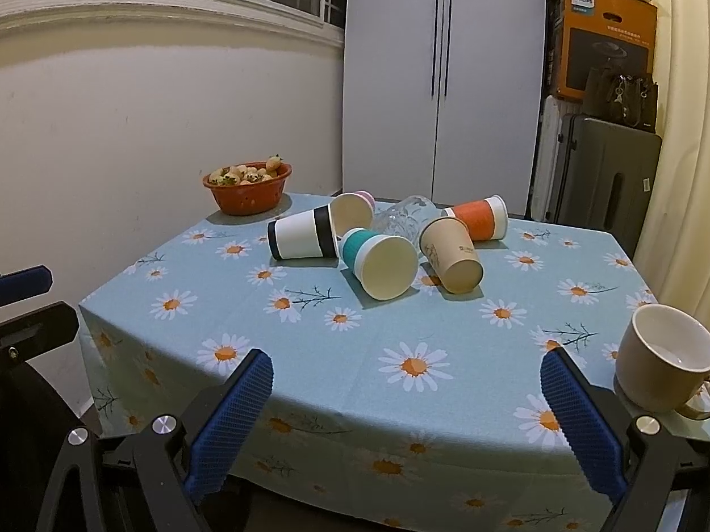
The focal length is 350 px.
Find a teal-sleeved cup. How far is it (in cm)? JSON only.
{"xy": [384, 262], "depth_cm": 38.4}
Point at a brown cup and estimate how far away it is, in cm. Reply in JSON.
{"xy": [444, 242], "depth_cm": 42.3}
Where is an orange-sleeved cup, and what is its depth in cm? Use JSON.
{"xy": [485, 218], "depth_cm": 51.9}
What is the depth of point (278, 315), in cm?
36.5
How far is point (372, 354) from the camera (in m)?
0.321
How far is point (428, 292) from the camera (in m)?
0.420
